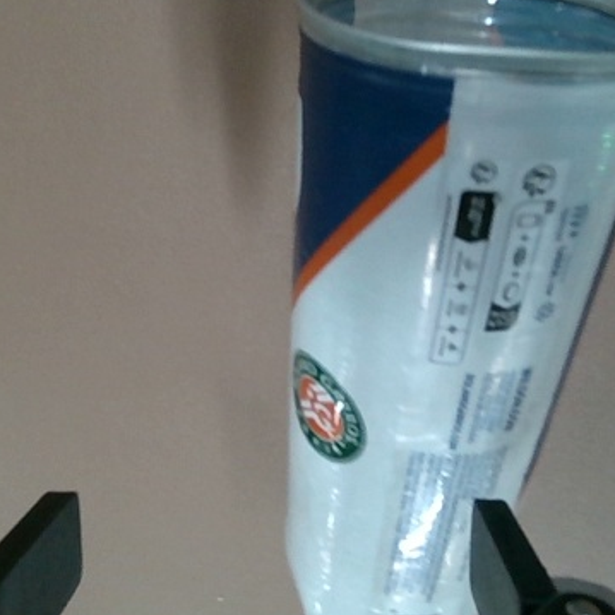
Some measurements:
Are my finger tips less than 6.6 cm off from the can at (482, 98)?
no
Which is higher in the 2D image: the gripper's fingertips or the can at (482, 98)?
the can at (482, 98)
